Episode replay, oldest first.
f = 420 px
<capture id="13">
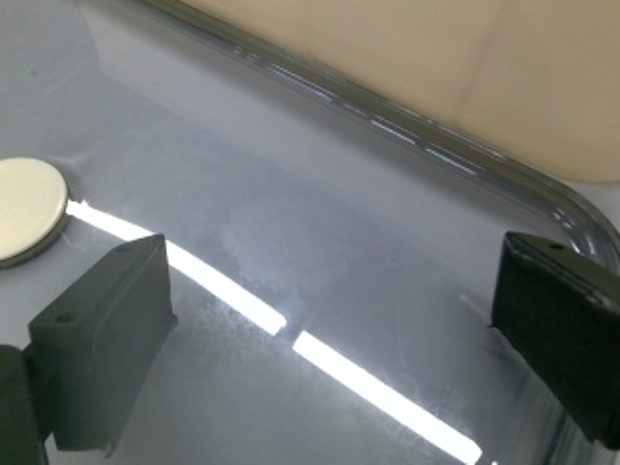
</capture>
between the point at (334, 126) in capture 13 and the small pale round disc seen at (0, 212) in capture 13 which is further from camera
The point at (334, 126) in capture 13
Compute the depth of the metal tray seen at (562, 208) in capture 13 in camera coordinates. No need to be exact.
Approximately 126 millimeters
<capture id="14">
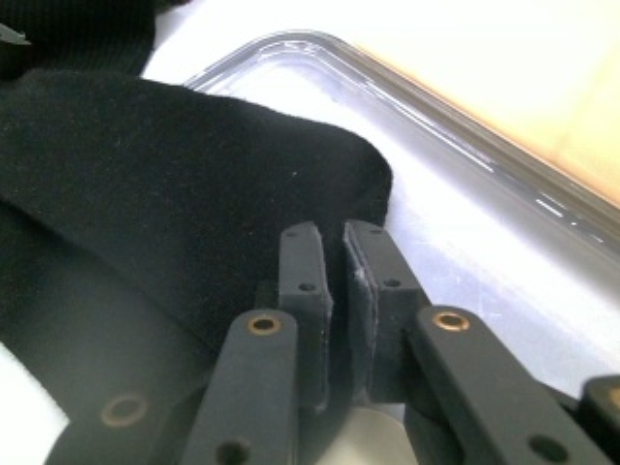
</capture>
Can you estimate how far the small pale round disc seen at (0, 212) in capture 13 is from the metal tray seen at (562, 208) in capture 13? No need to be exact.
Approximately 161 millimeters
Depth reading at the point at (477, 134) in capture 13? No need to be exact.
Approximately 135 millimeters
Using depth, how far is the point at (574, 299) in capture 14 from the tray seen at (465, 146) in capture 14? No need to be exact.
Approximately 58 millimeters
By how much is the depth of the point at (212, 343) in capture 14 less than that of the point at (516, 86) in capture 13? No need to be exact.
20 millimeters
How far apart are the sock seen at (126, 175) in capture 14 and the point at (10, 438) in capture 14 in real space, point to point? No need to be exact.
Approximately 83 millimeters
